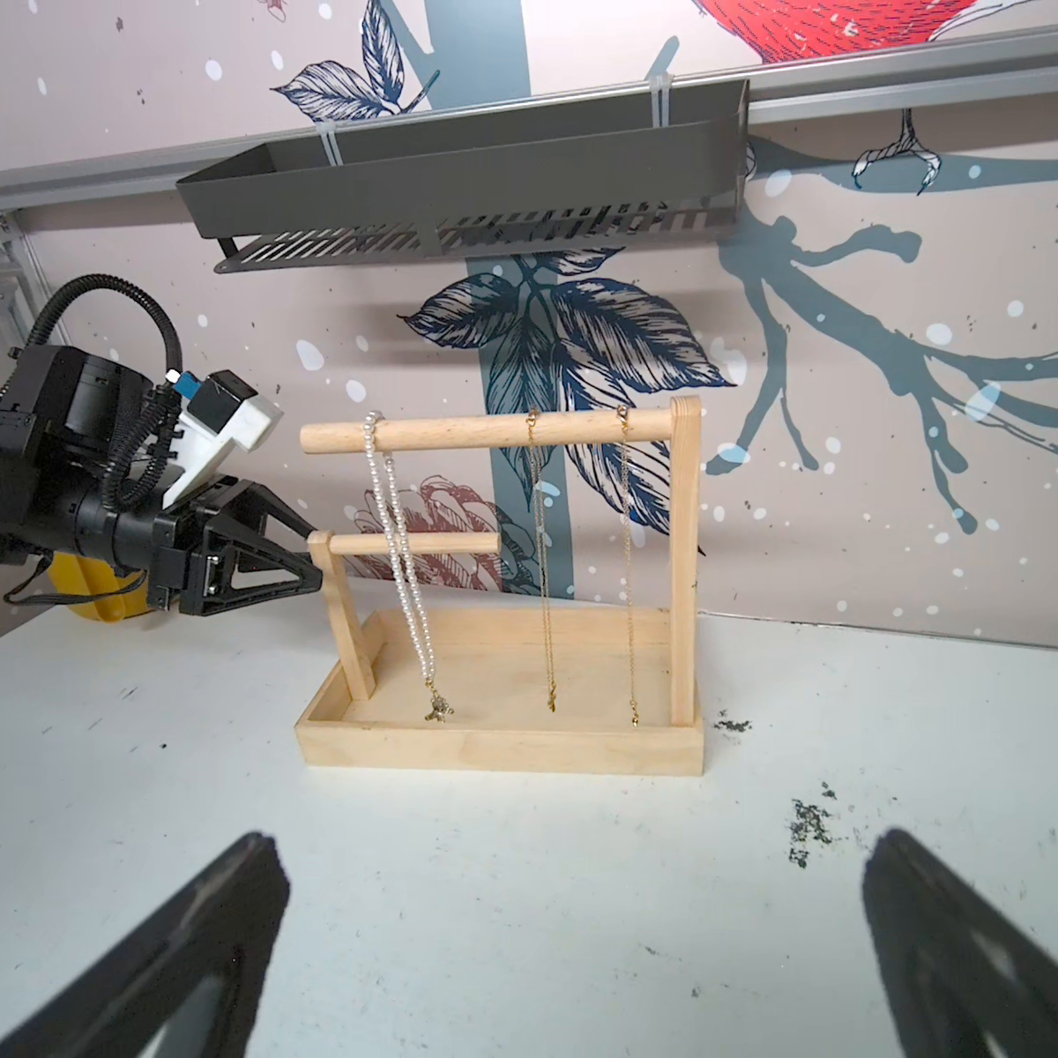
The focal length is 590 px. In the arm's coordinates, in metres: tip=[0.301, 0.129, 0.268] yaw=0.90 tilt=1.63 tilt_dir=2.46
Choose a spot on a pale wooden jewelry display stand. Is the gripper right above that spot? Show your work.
Pale wooden jewelry display stand: pixel (502, 746)
Where the gripper would land: below the image
Error right in the image ≈ -0.068 m
Error up in the image ≈ 0.270 m
Image right, in the arm's axes = (cos(yaw), sin(yaw)) = (cos(0.90), sin(0.90)) = (0.622, 0.783)
Image up, in the arm's axes = (-sin(yaw), cos(yaw)) = (-0.783, 0.622)
Move = error right × image right + error up × image up = -0.068 × (0.622, 0.783) + 0.270 × (-0.783, 0.622) = (-0.254, 0.115) m
Goal = tip + move = (0.301, 0.129) + (-0.254, 0.115) = (0.047, 0.244) m
Distance to move = √((-0.254)² + 0.115²) = 0.279 m
Lined up (within 0.02 m)? 0.279 ≥ 0.02, so no
